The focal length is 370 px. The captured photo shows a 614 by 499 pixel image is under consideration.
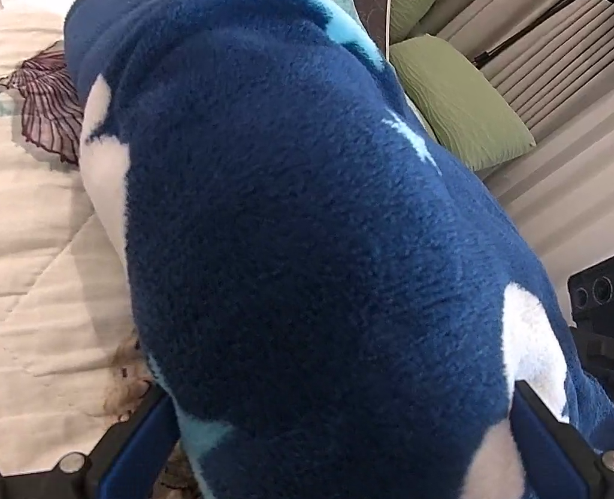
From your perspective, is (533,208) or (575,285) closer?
(575,285)

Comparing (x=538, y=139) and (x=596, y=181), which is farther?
(x=538, y=139)

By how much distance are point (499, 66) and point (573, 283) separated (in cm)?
117.3

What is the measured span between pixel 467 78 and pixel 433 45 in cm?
19.7

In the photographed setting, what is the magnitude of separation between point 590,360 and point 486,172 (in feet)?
3.459

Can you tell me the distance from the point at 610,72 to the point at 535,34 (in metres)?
0.302

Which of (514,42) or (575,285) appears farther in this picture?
(514,42)

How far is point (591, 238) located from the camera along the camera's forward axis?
93.5 centimetres

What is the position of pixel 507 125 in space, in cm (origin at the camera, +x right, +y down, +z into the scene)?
(57.9, -38.2, 93.5)

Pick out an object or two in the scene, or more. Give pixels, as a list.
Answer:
- navy fleece garment (309, 262)

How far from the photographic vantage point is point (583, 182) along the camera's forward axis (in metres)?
0.940

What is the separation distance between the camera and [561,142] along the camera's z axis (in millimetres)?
972

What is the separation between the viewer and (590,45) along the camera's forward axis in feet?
2.673

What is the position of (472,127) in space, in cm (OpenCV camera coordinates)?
(46.1, -35.7, 93.8)

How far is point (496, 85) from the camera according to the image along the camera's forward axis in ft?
3.617

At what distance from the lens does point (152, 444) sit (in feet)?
0.259

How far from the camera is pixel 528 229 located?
1095mm

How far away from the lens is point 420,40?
110.7 centimetres
